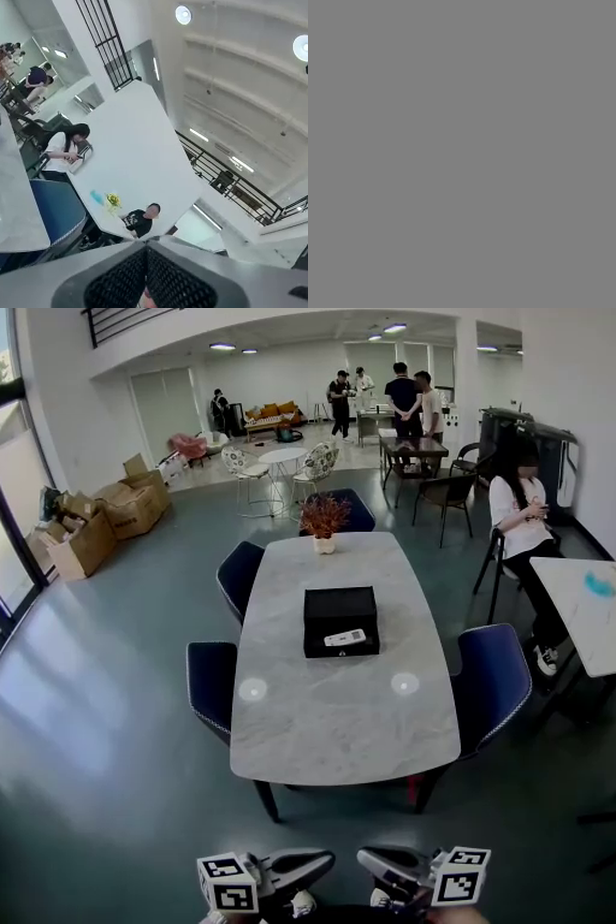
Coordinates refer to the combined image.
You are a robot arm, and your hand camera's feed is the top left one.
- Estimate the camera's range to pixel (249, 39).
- 344 cm
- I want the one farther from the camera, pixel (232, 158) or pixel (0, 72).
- pixel (232, 158)
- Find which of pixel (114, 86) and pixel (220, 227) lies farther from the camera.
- pixel (114, 86)
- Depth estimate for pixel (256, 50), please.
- 353 cm
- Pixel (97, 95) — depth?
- 452 cm
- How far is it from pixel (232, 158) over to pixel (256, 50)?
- 396 cm
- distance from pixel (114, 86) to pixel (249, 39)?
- 404 cm
